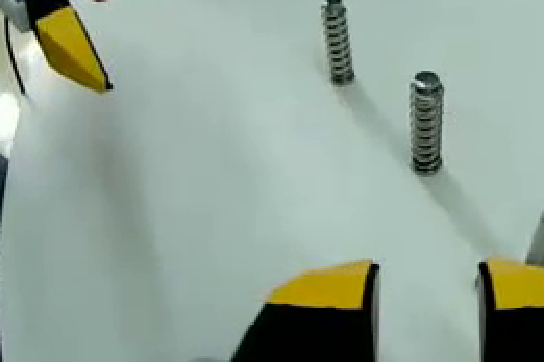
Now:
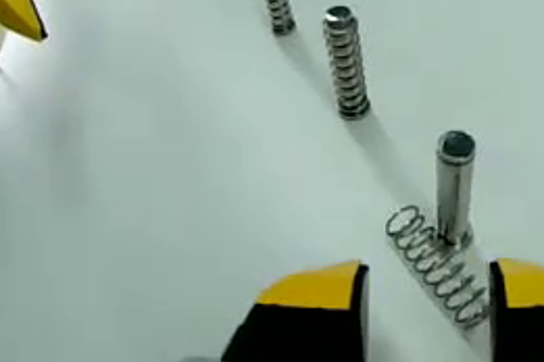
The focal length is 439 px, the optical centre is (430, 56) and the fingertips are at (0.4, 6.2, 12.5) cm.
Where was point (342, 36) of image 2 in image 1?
[428, 101]
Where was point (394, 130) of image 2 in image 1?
[468, 186]
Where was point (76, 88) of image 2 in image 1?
[118, 123]
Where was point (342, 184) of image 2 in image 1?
[414, 232]
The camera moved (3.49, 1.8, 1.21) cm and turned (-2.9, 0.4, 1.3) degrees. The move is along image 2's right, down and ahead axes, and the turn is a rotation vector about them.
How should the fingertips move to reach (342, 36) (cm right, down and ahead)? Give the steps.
Same point in image 1: (428, 101)
Lens distortion: small
With the camera's turn undone = (428, 101) rotated by (2.9, -0.4, -1.3) degrees = (426, 79)
Disparity in x = 426 − 342 = 84 px
Pixels from centre = 426 − 430 = -4 px
Depth = (focal length × move right − pixels from centre × move ahead) ÷ disparity = (439 × 3.49 − (-4) × 1.21) ÷ 84 = (1532.11 − (-4.84)) ÷ 84 = 1536.95 ÷ 84 = 18.3 cm
Right of the camera = (x − centre x) × depth ÷ focal length = (342 − 430) × 18.3 ÷ 439 = -3.7 cm
Down from the camera = (y − centre y) × depth ÷ focal length = (36 − 56) × 18.3 ÷ 439 = -0.8 cm
Offset = (right, down, depth) − fingertips = (-3.7, -0.8, 18.3) − (0.4, 6.2, 12.5) = (-4.1, -7.0, 5.8) cm
Between the fingers? no
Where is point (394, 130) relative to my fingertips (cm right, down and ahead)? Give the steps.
Same point in image 1: (468, 186)
Lens distortion: small
With the camera's turn undone = (468, 186) rotated by (2.9, -0.4, -1.3) degrees = (467, 161)
Disparity in x = 467 − 394 = 73 px
Pixels from centre = 467 − 430 = 37 px
Depth = (focal length × move right − pixels from centre × move ahead) ÷ disparity = (439 × 3.49 − 37 × 1.21) ÷ 73 = (1532.11 − 44.77) ÷ 73 = 1487.34 ÷ 73 = 20.4 cm
Right of the camera = (x − centre x) × depth ÷ focal length = (394 − 430) × 20.4 ÷ 439 = -1.7 cm
Down from the camera = (y − centre y) × depth ÷ focal length = (130 − 56) × 20.4 ÷ 439 = 3.4 cm
Offset = (right, down, depth) − fingertips = (-1.7, 3.4, 20.4) − (0.4, 6.2, 12.5) = (-2.1, -2.8, 7.9) cm
Between the fingers? no
